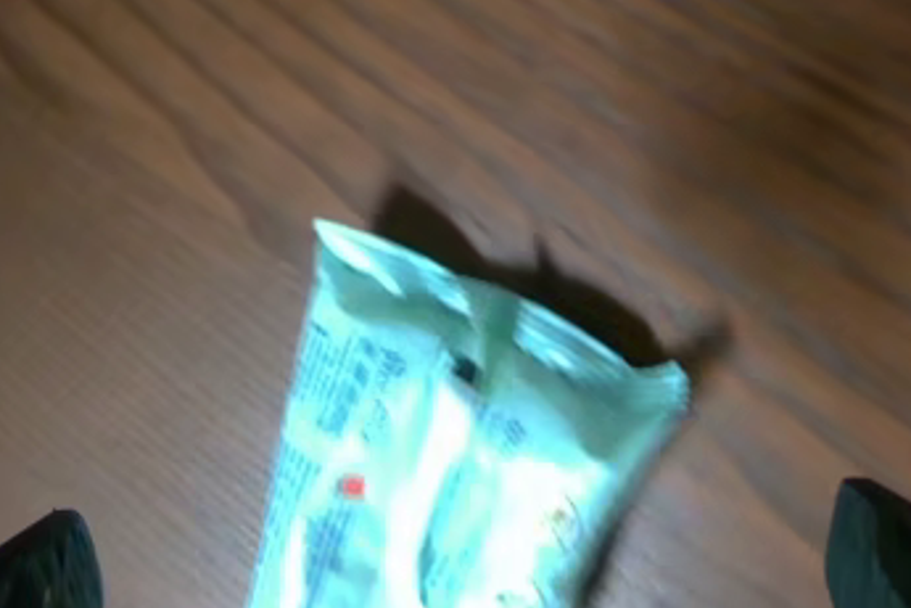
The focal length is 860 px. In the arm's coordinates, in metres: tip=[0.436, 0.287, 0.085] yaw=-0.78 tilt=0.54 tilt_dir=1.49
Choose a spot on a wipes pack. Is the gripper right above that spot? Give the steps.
Wipes pack: at (476, 429)
Spot straight below the gripper: (574, 438)
Error right in the image: about -0.018 m
Error up in the image: about 0.002 m
Image right, in the arm's axes = (cos(yaw), sin(yaw)) = (cos(-0.78), sin(-0.78)) = (0.711, -0.703)
Image up, in the arm's axes = (-sin(yaw), cos(yaw)) = (0.703, 0.711)
Move = error right * image right + error up * image up = -0.018 * (0.711, -0.703) + 0.002 * (0.703, 0.711) = (-0.011, 0.014) m
Goal = tip + move = (0.436, 0.287) + (-0.011, 0.014) = (0.425, 0.301) m
Distance to move = sqrt((-0.011)^2 + 0.014^2) = 0.018 m
Lined up (within 0.02 m)? 0.018 < 0.02, so yes
